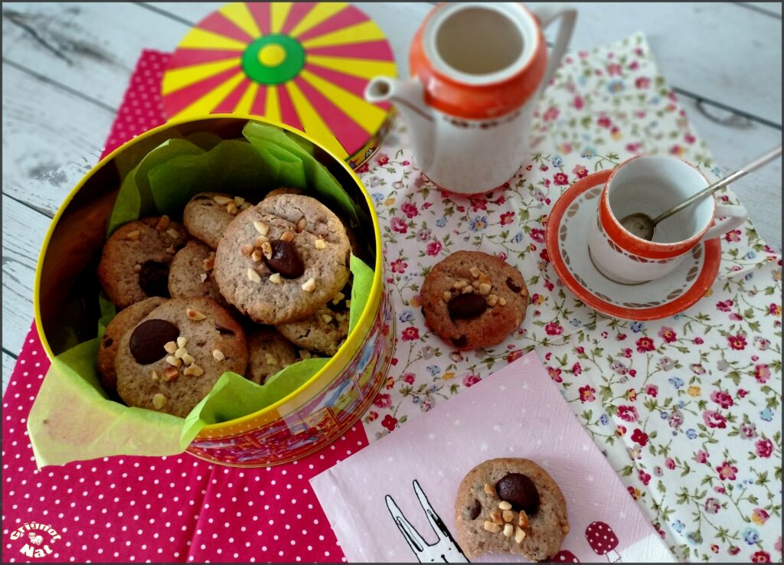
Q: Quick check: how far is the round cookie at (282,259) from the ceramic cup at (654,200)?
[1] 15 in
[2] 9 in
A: [2]
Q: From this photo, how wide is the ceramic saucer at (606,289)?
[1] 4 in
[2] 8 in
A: [1]
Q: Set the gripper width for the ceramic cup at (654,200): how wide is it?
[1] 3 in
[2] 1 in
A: [1]
